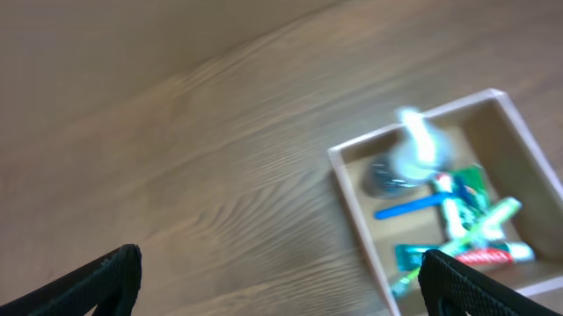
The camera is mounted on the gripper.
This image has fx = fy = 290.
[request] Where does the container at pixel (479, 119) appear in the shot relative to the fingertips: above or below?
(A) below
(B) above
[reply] B
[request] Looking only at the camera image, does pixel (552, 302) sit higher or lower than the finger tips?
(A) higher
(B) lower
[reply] B
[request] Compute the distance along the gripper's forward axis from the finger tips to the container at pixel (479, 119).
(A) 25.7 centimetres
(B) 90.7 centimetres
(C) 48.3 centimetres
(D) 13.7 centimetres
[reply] A
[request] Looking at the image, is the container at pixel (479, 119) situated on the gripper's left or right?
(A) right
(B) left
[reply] A
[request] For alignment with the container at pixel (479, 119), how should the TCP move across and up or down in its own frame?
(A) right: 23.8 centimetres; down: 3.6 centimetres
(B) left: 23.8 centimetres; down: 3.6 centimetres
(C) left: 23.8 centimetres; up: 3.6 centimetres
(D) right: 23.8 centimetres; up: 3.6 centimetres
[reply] A
